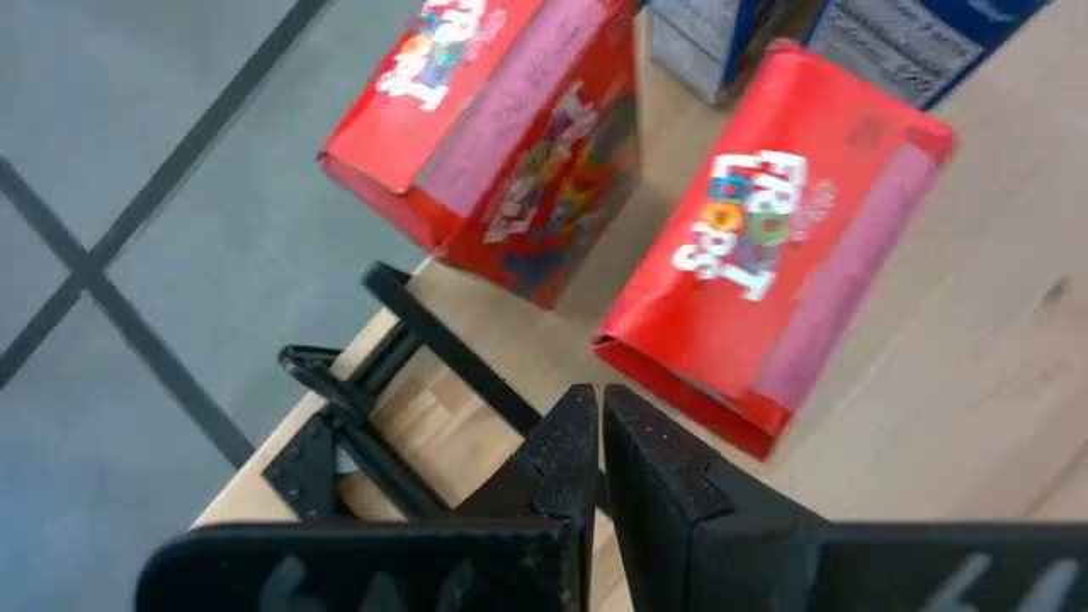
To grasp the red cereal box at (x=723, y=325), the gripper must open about 3.8 cm.
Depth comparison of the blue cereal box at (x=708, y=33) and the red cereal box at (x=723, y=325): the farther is the blue cereal box.
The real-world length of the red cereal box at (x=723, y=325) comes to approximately 7.1 cm.
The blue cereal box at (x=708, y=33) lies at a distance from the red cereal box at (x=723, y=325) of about 13.5 cm.
